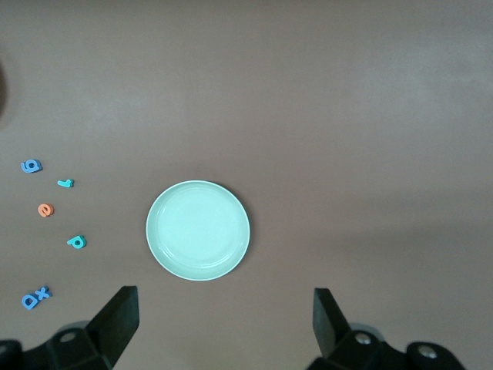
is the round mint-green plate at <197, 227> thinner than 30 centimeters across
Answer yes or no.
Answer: yes
